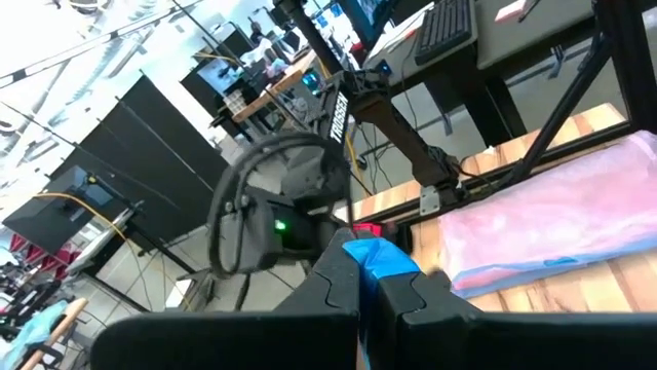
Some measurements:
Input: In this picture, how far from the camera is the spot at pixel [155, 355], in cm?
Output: That's 3.5 cm.
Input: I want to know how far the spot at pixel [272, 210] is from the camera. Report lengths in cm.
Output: About 30.8 cm.
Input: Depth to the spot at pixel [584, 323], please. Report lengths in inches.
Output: The spot at pixel [584, 323] sits about 1.4 in away.
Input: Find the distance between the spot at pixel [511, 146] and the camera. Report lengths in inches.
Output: Somewhere near 31.9 in.
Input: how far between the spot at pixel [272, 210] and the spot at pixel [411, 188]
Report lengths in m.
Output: About 0.688 m.
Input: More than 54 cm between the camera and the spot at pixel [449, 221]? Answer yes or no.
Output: Yes.
